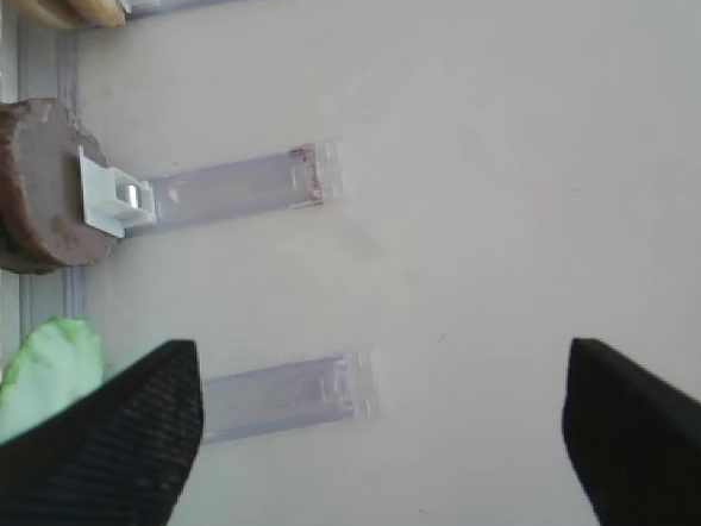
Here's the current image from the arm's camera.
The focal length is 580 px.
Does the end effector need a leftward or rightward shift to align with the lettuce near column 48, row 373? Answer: left
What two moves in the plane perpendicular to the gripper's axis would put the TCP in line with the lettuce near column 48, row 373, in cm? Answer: left: 14.8, down: 7.6
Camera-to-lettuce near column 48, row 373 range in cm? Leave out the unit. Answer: 26.1
